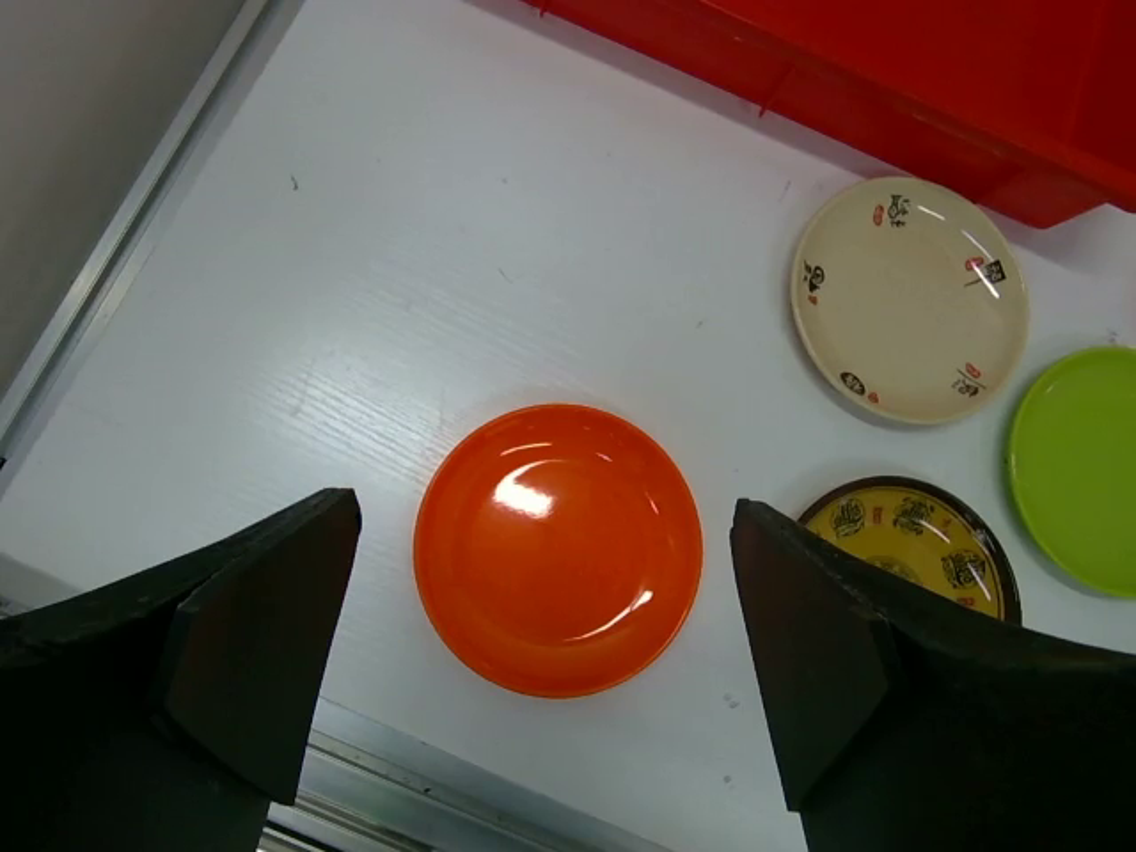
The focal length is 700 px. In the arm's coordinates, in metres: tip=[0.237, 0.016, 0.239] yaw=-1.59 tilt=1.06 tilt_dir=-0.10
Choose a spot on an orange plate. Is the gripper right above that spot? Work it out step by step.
Orange plate: pixel (558, 533)
Where the gripper would land: (493, 534)
Error right in the image ≈ 0.034 m
Error up in the image ≈ 0.002 m
Image right, in the arm's axes = (cos(yaw), sin(yaw)) = (cos(-1.59), sin(-1.59)) = (-0.019, -1.000)
Image up, in the arm's axes = (-sin(yaw), cos(yaw)) = (1.000, -0.019)
Move = error right * image right + error up * image up = 0.034 * (-0.019, -1.000) + 0.002 * (1.000, -0.019) = (0.001, -0.034) m
New position = tip + move = (0.237, 0.016) + (0.001, -0.034) = (0.238, -0.018) m
Distance to move = sqrt(0.001^2 + (-0.034)^2) = 0.034 m
Lined up (within 0.02 m)? 0.034 >= 0.02, so no
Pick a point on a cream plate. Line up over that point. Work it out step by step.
Cream plate: pixel (909, 297)
Where the gripper would land: (493, 534)
Error right in the image ≈ 0.246 m
Error up in the image ≈ 0.146 m
Image right, in the arm's axes = (cos(yaw), sin(yaw)) = (cos(-1.59), sin(-1.59)) = (-0.019, -1.000)
Image up, in the arm's axes = (-sin(yaw), cos(yaw)) = (1.000, -0.019)
Move = error right * image right + error up * image up = 0.246 * (-0.019, -1.000) + 0.146 * (1.000, -0.019) = (0.141, -0.249) m
New position = tip + move = (0.237, 0.016) + (0.141, -0.249) = (0.378, -0.233) m
Distance to move = sqrt(0.141^2 + (-0.249)^2) = 0.286 m
Lined up already (within 0.02 m)? 0.286 >= 0.02, so no
